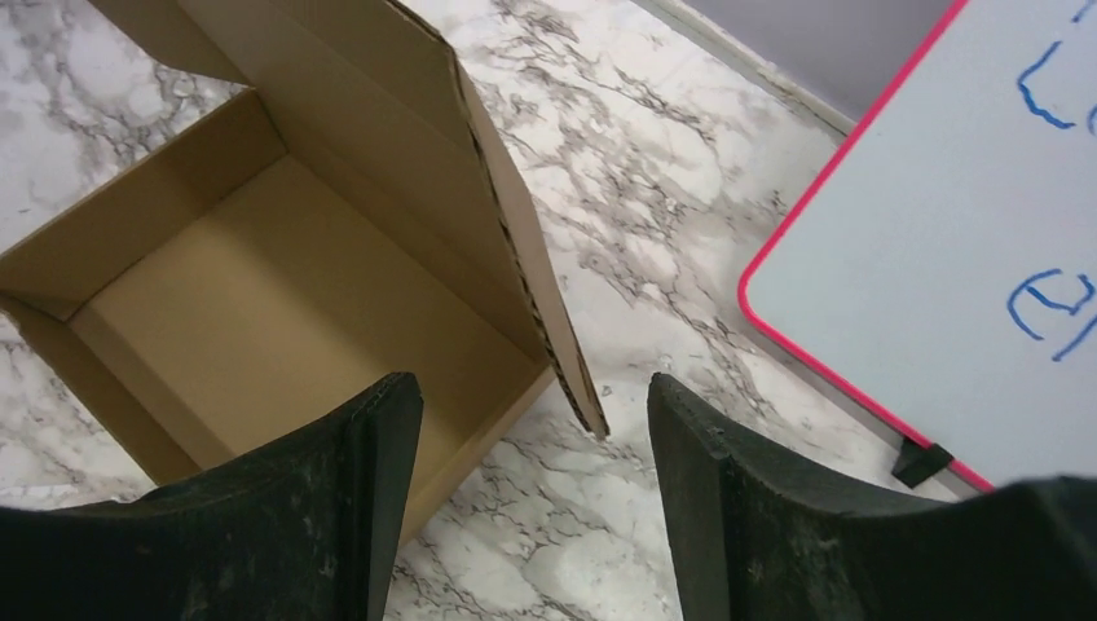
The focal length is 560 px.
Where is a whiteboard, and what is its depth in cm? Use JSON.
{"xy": [920, 278], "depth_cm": 31.0}
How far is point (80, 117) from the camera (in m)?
0.405
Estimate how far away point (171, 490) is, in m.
0.074
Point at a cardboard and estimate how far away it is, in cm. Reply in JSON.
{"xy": [309, 255], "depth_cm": 37.4}
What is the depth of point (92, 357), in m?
0.334
